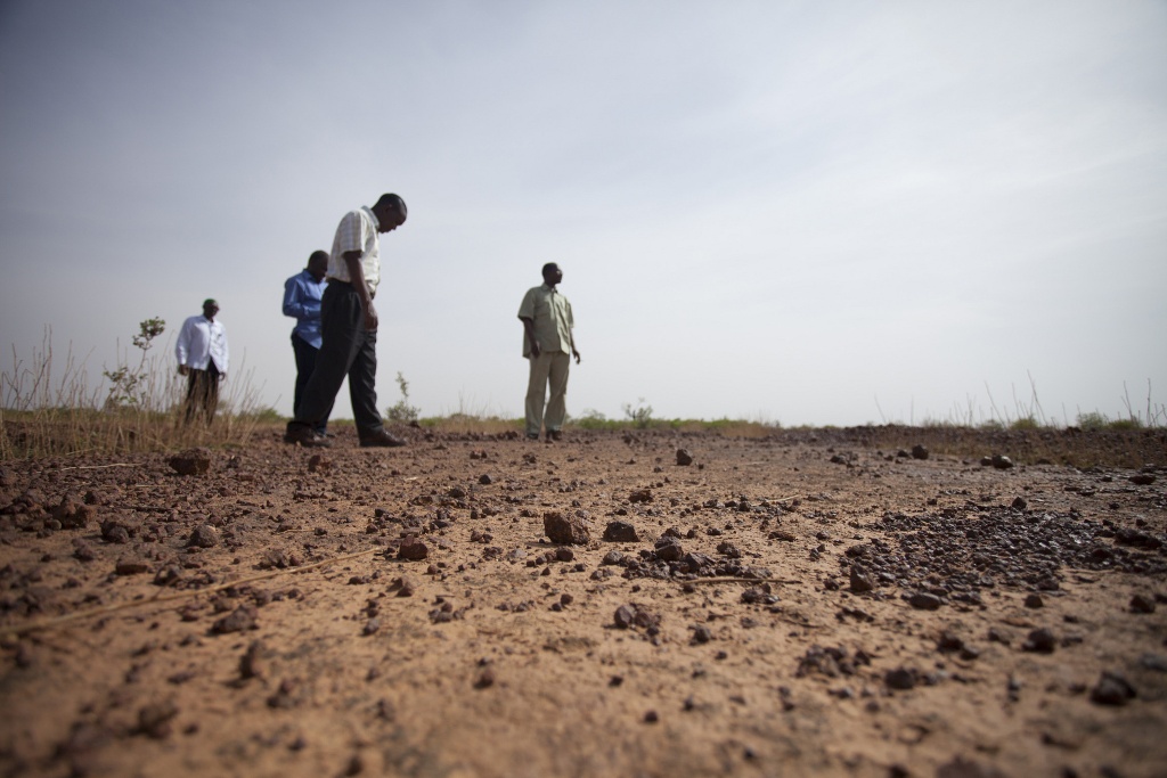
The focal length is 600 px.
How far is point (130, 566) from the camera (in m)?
1.913
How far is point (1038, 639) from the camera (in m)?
1.489
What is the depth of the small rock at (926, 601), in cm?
180.2
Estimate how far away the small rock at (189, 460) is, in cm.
383.4
